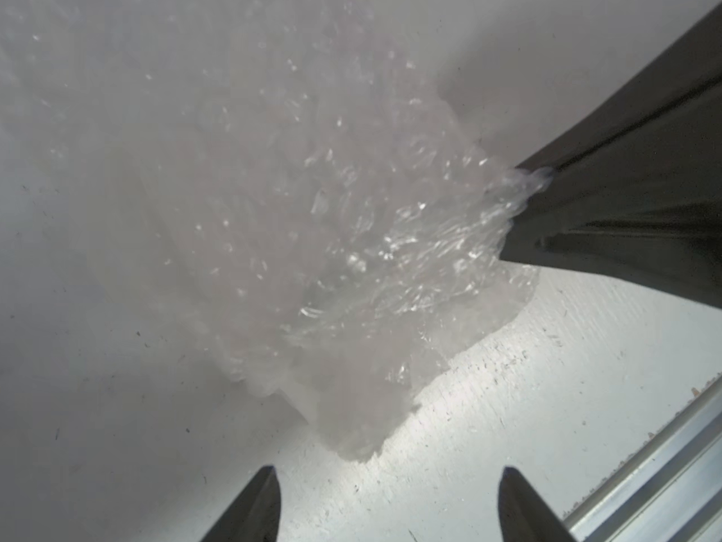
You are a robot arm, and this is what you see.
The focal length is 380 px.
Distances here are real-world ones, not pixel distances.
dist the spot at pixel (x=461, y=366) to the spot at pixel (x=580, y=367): 0.065 metres
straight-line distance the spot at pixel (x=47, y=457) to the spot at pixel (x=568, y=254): 0.216 metres
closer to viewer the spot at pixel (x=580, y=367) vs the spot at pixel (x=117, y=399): The spot at pixel (x=117, y=399)
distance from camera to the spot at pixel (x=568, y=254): 0.111 metres
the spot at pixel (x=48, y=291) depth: 0.162 metres
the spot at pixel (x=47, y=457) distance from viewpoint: 0.162 metres
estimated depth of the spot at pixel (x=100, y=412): 0.166 metres
